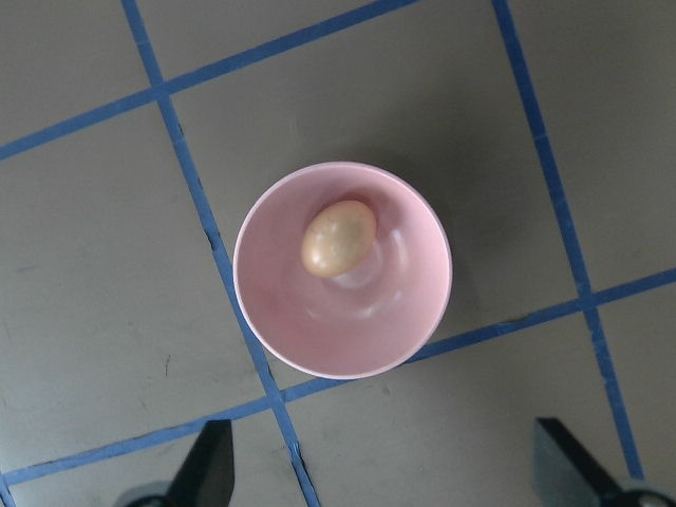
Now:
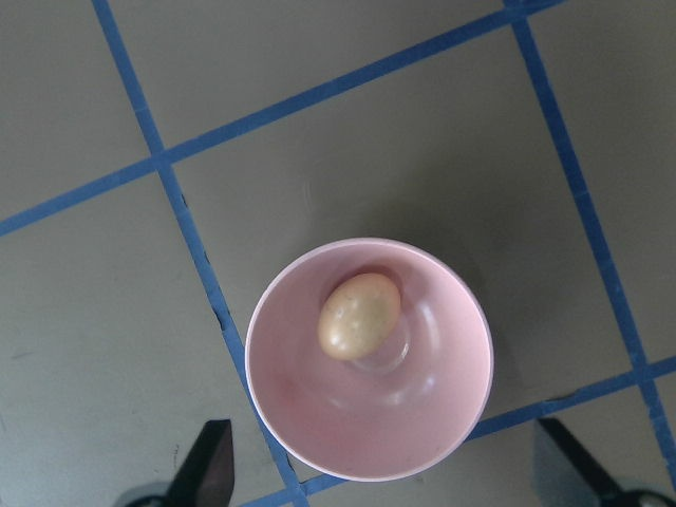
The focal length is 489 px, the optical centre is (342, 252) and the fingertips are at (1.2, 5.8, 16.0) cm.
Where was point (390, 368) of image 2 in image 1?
[364, 287]
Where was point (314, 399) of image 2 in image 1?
[295, 312]
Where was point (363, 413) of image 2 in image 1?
[338, 325]
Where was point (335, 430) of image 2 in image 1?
[312, 337]
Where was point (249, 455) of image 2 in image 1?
[234, 365]
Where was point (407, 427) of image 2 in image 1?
[375, 335]
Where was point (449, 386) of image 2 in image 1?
[414, 300]
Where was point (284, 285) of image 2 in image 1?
[271, 204]
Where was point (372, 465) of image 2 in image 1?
[343, 366]
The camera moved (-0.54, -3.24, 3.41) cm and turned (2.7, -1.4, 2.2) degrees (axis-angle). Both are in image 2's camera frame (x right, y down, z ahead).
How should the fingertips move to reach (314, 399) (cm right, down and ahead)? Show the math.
Same point in image 1: (295, 312)
Lens distortion: small
Corrected for the turn = (295, 312) rotated by (-2.7, 1.4, -2.2) degrees = (310, 337)
Disparity in y = 337 - 399 = -62 px
Pixels from centre = 337 - 252 = 85 px
Depth = (focal length * move down - pixels from centre * move ahead) / disparity = (489 * (-3.24) - 85 * 3.41) / (-62) = (-1584.36 - 289.85) / (-62) = -1874.21 / (-62) = 30.2 cm
Right of the camera = (x - centre x) * depth / focal length = (314 - 342) * 30.2 / 489 = -1.7 cm
Down from the camera = (y - centre y) * depth / focal length = (399 - 252) * 30.2 / 489 = 9.1 cm
Offset = (right, down, depth) - fingertips = (-1.7, 9.1, 30.2) - (1.2, 5.8, 16.0) = (-2.9, 3.3, 14.2) cm
Between the fingers? no
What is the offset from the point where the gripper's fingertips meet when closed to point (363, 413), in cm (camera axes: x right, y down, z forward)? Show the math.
Same point in image 1: (338, 325)
Lens distortion: small
Corrected for the turn = (338, 325) rotated by (-2.7, 1.4, -2.2) degrees = (353, 349)
Disparity in y = 349 - 413 = -64 px
Pixels from centre = 349 - 252 = 97 px
Depth = (focal length * move down - pixels from centre * move ahead) / disparity = (489 * (-3.24) - 97 * 3.41) / (-64) = (-1584.36 - 330.77) / (-64) = -1915.13 / (-64) = 29.9 cm
Right of the camera = (x - centre x) * depth / focal length = (363 - 342) * 29.9 / 489 = 1.3 cm
Down from the camera = (y - centre y) * depth / focal length = (413 - 252) * 29.9 / 489 = 9.8 cm
Offset = (right, down, depth) - fingertips = (1.3, 9.8, 29.9) - (1.2, 5.8, 16.0) = (0.1, 4.0, 13.9) cm
Between the fingers? no
